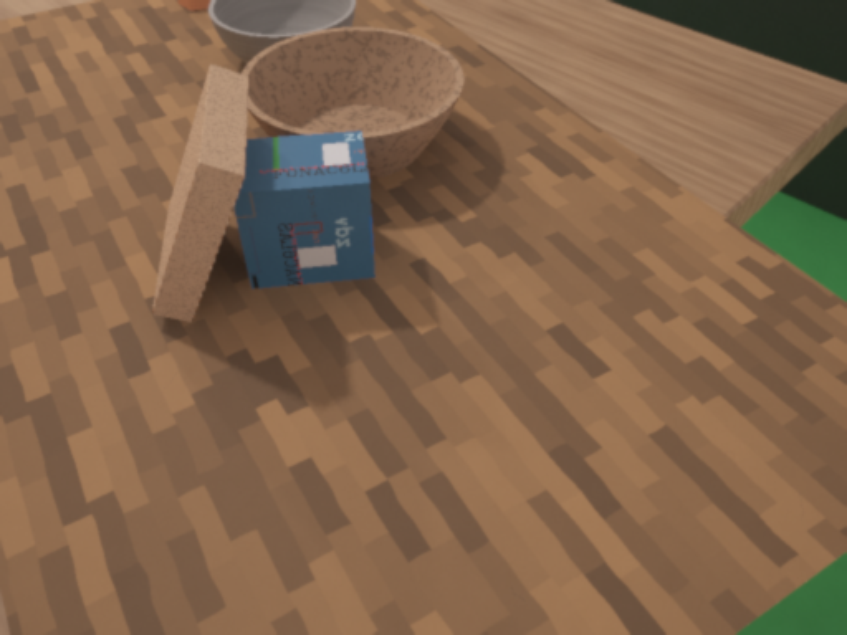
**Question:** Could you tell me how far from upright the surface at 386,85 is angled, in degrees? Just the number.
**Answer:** 32

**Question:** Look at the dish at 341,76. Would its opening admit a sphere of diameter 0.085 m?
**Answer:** Yes

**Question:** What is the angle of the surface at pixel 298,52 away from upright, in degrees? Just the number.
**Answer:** 22

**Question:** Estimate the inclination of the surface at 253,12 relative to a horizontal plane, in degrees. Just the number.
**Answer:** 62

